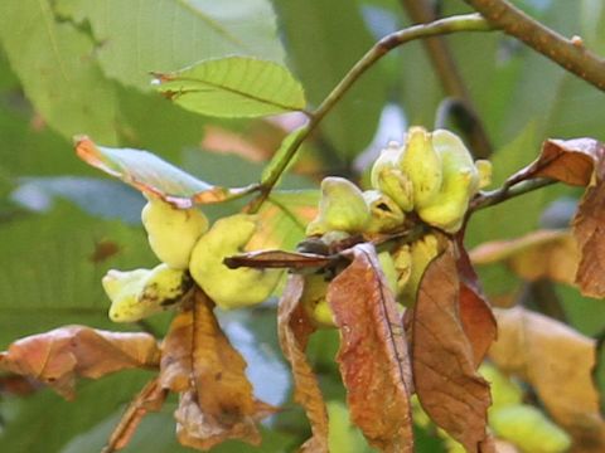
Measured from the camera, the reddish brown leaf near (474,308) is 43.1 cm away.
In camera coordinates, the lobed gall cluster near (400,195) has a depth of 41.6 cm.
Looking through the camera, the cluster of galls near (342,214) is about 41.0 cm away.
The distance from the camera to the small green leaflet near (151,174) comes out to 42.8 cm.
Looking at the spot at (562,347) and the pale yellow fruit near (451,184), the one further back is the spot at (562,347).
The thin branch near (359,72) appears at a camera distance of 44.1 cm.
